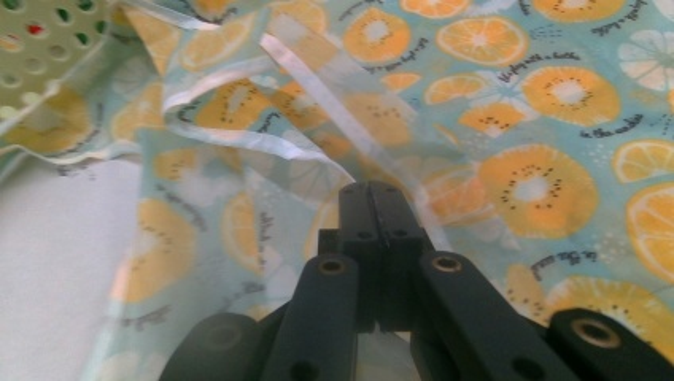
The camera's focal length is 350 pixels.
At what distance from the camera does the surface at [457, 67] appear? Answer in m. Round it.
Depth: 0.20 m.

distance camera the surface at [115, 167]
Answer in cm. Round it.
I'd estimate 20 cm.

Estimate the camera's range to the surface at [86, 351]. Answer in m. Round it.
The camera is 0.14 m from the surface at [86, 351].

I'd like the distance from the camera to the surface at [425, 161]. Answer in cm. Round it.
I'd estimate 15 cm.

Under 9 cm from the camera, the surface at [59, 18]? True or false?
False

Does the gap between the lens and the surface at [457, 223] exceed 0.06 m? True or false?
True

